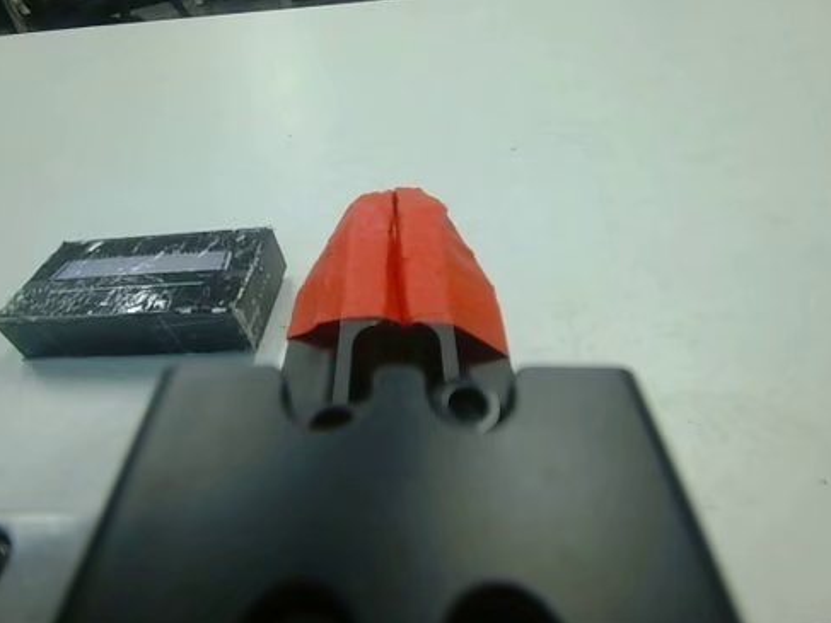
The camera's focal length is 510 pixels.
length of the box at (120, 321) = 118 millimeters.
the box at (120, 321) camera depth = 213 millimeters.
